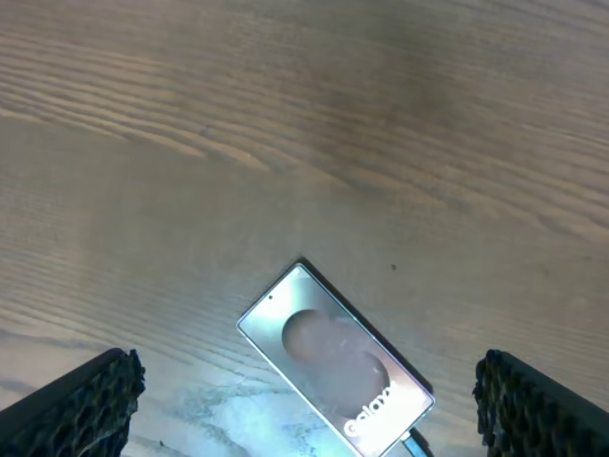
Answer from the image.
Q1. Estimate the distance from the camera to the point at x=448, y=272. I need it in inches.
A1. Roughly 14.0 inches from the viewpoint.

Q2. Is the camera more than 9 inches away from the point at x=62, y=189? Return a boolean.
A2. true

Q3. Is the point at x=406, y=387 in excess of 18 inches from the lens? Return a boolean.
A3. false

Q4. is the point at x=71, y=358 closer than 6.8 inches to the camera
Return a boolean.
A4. false

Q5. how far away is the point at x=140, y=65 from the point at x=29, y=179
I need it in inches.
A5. Straight line: 5.7 inches.

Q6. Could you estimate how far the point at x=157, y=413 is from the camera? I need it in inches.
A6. Around 13.9 inches.

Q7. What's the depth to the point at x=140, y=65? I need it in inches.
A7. Somewhere near 15.1 inches.

